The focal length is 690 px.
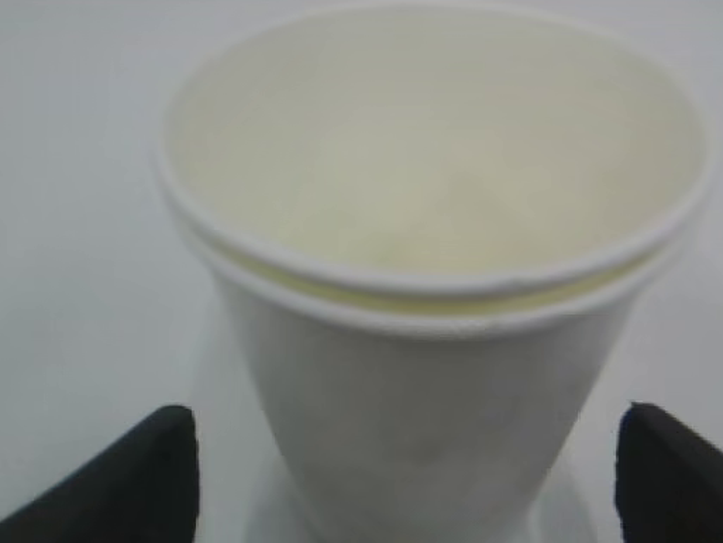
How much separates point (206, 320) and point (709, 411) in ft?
0.401

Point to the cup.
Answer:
(437, 313)

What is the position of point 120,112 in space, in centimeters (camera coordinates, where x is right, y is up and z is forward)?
(-8.9, 5.9, 26.4)

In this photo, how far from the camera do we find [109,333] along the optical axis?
0.177 meters

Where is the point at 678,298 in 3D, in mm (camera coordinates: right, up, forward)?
(85, -7, 183)

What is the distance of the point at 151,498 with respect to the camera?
102 millimetres

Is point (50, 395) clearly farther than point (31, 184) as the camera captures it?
No

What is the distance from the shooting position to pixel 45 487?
14.4cm

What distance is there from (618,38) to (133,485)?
289 millimetres

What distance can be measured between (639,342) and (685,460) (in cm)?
8.2

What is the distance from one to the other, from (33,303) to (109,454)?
9.8 centimetres

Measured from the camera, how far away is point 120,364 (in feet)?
0.552

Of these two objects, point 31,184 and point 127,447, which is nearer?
point 127,447

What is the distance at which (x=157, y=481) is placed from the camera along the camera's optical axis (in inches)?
4.09

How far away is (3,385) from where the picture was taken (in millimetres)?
164

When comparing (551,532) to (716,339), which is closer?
(551,532)

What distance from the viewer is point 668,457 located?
9.7 cm

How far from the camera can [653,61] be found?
289mm
